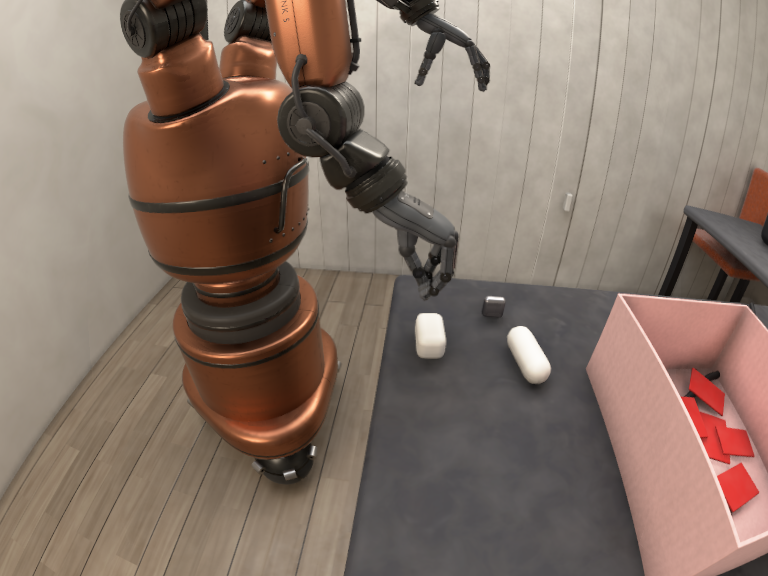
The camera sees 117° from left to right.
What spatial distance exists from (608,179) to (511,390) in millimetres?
1619

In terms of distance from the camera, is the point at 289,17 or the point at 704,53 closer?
the point at 289,17

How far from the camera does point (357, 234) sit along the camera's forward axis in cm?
189.6

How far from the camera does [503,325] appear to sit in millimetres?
516

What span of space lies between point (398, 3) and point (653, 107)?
1608 millimetres

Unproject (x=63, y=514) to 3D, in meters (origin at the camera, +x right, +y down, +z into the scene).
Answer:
(-1.045, 0.738, 0.752)

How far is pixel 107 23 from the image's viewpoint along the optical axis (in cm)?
105.3

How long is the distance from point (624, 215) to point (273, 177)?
176.2 centimetres

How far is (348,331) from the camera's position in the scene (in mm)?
1609

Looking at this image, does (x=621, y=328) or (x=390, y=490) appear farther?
(x=621, y=328)

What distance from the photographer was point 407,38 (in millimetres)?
1349

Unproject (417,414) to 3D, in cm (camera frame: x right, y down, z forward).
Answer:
(3.6, 13.5, 38.8)

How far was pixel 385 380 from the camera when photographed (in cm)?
43.1

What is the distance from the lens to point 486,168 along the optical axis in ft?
5.35

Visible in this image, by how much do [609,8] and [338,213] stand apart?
1.65m

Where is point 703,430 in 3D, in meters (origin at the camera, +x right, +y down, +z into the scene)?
(0.387, 0.173, 0.318)

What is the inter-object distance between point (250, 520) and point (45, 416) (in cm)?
98.8

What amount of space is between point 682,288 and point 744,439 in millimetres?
2052

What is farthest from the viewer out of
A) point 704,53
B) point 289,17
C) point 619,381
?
point 704,53

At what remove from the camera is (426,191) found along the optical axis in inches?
68.10

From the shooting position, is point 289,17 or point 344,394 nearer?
point 289,17

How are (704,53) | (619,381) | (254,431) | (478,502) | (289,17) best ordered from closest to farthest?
(289,17), (478,502), (619,381), (254,431), (704,53)

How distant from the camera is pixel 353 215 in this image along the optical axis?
6.037 ft
